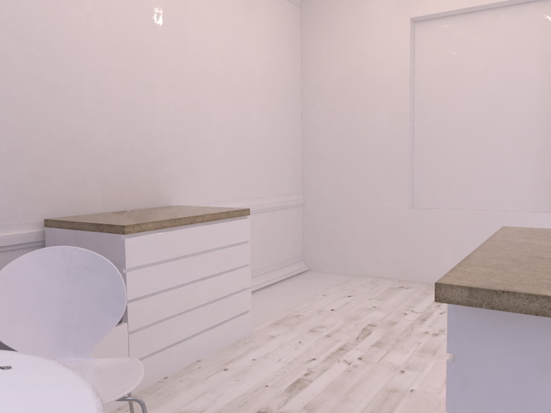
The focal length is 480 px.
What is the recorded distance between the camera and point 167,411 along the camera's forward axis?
2.19m

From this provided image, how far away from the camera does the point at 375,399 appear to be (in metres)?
2.28

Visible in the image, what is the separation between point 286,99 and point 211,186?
4.80ft

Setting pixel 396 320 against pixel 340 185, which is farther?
pixel 340 185

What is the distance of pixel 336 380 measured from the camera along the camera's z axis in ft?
8.15

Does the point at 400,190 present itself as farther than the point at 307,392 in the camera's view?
Yes

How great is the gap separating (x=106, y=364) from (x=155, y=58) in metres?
2.32

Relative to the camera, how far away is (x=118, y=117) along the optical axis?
10.1 ft

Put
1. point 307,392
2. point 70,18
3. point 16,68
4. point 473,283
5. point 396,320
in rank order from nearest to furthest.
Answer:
1. point 473,283
2. point 307,392
3. point 16,68
4. point 70,18
5. point 396,320

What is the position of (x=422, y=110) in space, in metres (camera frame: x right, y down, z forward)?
(1.40, -0.92, 4.57)

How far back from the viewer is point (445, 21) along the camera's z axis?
14.4 ft

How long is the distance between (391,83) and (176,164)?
90.1 inches

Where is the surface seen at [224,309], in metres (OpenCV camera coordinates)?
(-0.31, 0.64, 2.95)

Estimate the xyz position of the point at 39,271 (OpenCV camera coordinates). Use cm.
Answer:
(-81, 23, 164)

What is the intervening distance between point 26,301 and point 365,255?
3.68 m

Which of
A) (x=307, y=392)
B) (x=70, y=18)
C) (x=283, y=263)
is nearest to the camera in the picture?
(x=307, y=392)

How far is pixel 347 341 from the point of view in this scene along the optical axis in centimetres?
303

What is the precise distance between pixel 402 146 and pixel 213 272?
2522mm

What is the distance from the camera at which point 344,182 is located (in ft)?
16.1

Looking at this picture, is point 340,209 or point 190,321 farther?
point 340,209

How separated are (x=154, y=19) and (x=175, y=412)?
2.54 metres

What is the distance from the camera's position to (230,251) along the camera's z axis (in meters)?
2.98

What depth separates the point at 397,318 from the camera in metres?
3.48
